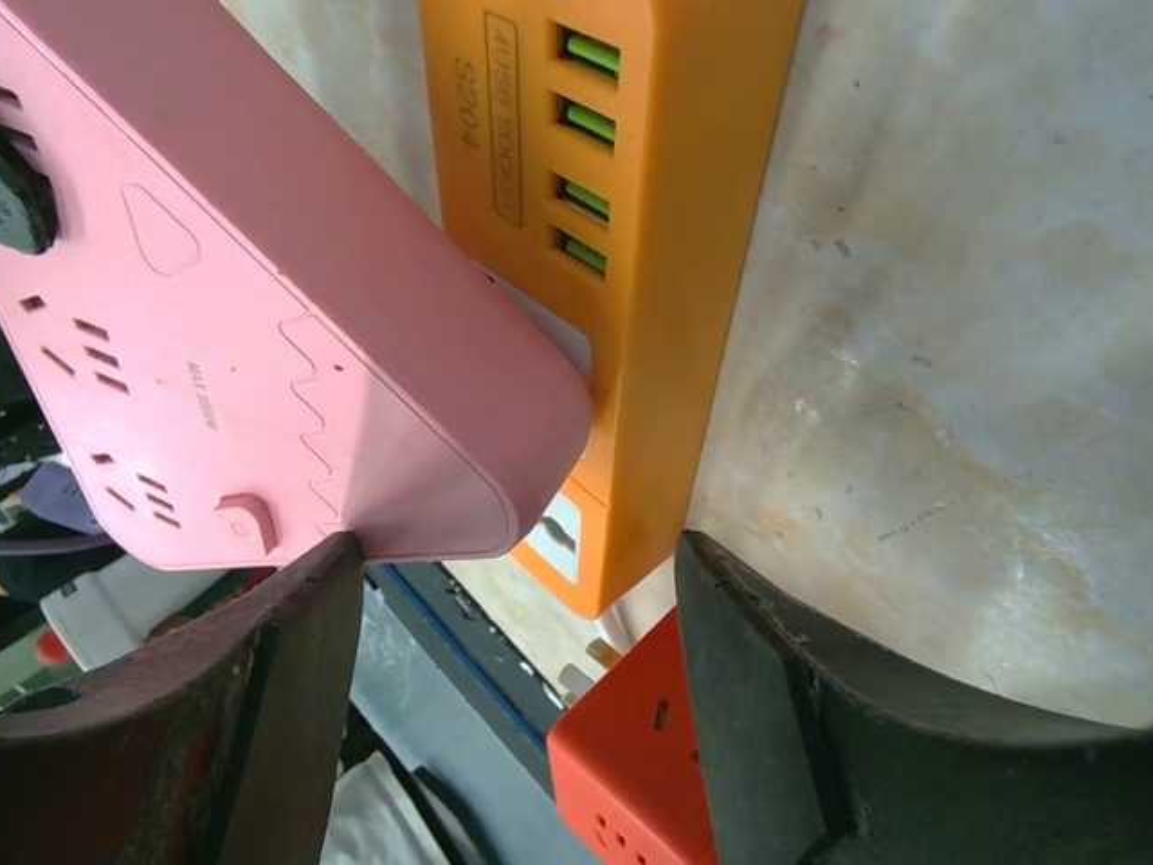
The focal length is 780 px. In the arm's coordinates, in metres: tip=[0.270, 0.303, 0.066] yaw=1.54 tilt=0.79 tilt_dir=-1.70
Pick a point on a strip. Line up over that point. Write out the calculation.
Strip: pixel (247, 305)
Spot straight below the gripper: (599, 484)
Error right in the picture ≈ -0.032 m
Error up in the picture ≈ 0.053 m
Picture right, in the arm's axes = (cos(yaw), sin(yaw)) = (cos(1.54), sin(1.54)) = (0.031, 1.000)
Picture up, in the arm's axes = (-sin(yaw), cos(yaw)) = (-1.000, 0.031)
Move = error right × picture right + error up × picture up = -0.032 × (0.031, 1.000) + 0.053 × (-1.000, 0.031) = (-0.054, -0.030) m
New position = tip + move = (0.270, 0.303) + (-0.054, -0.030) = (0.216, 0.273) m
Distance to move = √((-0.054)² + (-0.030)²) = 0.062 m
Lined up before the move (within 0.02 m)? 0.062 ≥ 0.02, so no
